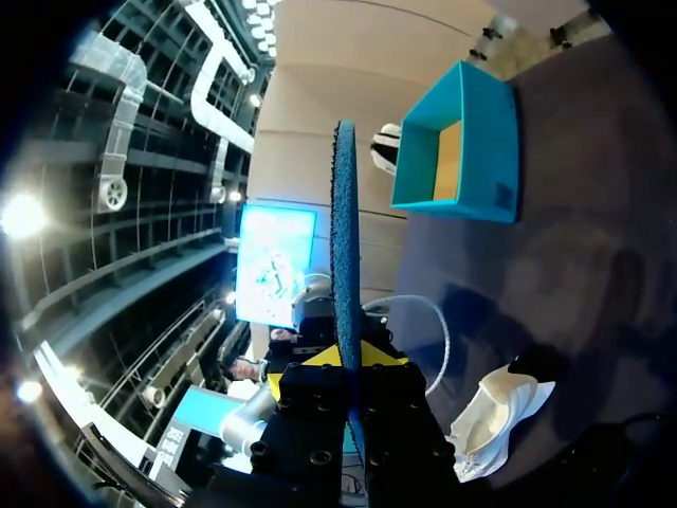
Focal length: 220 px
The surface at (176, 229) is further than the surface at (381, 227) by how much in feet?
Around 7.2 feet, I think.
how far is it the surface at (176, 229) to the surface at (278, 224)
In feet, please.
Around 15.1 feet.
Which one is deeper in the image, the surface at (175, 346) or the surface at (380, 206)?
The surface at (175, 346) is further.
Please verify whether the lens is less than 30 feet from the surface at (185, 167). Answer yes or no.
Yes
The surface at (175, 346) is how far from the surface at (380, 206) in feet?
~18.8 feet
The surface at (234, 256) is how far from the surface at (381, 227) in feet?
They're about 18.8 feet apart.
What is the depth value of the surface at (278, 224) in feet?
The surface at (278, 224) sits about 5.8 feet away.
